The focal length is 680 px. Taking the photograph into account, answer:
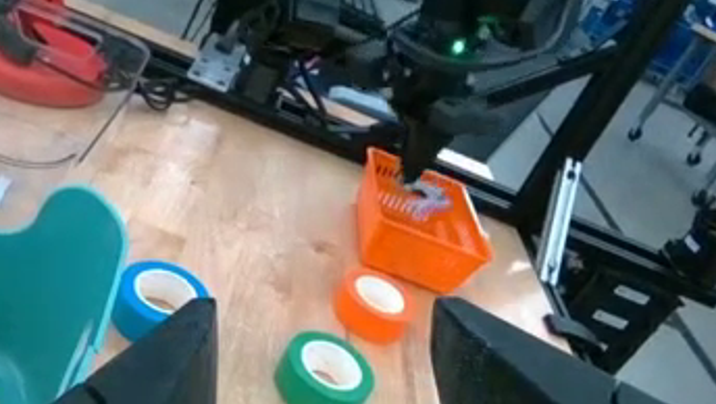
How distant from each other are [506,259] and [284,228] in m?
0.284

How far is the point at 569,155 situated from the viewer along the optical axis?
0.825 meters

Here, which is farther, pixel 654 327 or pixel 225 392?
pixel 654 327

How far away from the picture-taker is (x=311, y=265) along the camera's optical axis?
1.904ft

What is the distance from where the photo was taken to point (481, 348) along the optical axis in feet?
0.295

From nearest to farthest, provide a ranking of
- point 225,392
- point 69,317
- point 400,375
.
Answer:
point 69,317, point 225,392, point 400,375

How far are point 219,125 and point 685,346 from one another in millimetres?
2769

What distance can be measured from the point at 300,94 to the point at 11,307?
54.4cm

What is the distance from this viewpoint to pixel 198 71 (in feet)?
2.569

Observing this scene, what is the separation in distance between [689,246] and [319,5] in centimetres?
56.6

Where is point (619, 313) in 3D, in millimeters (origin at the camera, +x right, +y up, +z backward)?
(328, -142, -915)

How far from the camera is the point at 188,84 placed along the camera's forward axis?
0.761 meters

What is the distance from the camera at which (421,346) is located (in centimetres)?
55.6

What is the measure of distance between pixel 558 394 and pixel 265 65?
2.449 ft

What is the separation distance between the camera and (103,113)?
2.093ft

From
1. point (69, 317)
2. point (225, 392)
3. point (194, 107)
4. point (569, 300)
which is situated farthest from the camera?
point (569, 300)

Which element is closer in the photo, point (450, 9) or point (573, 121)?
point (450, 9)

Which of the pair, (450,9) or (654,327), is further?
(654,327)

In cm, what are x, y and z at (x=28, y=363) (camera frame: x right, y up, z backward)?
(-17.7, -8.7, -33.9)

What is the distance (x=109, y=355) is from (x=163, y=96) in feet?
1.283

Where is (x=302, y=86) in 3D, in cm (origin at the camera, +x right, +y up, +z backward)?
(-7.1, 14.4, -84.1)

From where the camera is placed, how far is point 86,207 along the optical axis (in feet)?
1.028

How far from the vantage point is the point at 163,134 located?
659mm
